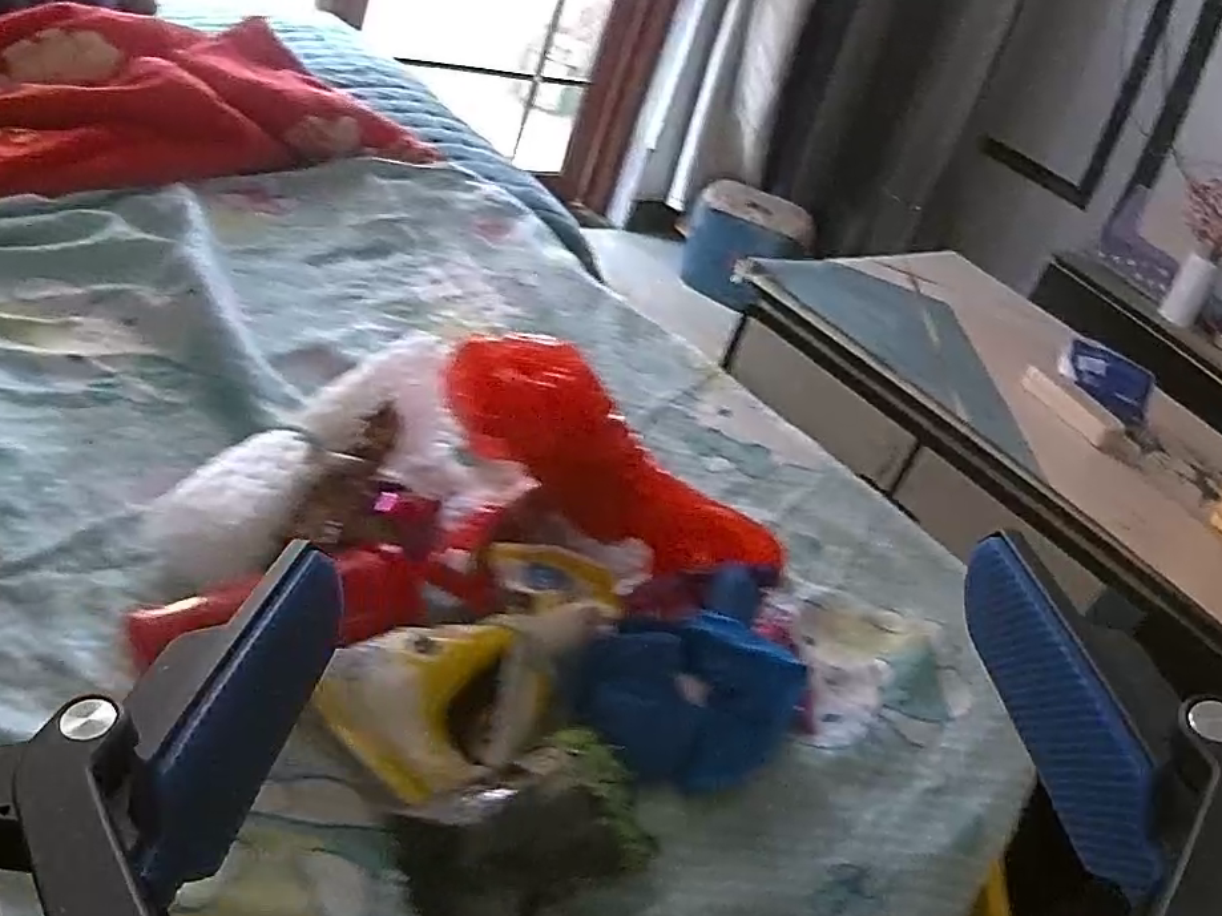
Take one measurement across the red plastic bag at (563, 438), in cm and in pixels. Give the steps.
Real span ≈ 12.3 cm
Opposite edges: (460, 341), (705, 572)
Apparent span = sqrt((705 - 460)^2 + (572 - 341)^2) = 337 px
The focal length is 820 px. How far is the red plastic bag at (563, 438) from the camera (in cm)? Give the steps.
Depth = focal length * real span / apparent span = 820 * 12.3 / 337 = 29.9 cm
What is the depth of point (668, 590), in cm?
27.9
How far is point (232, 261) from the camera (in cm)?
41.8
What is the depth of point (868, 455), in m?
1.005
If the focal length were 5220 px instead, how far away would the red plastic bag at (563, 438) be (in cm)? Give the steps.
Depth = focal length * real span / apparent span = 5220 * 12.3 / 337 = 190.5 cm
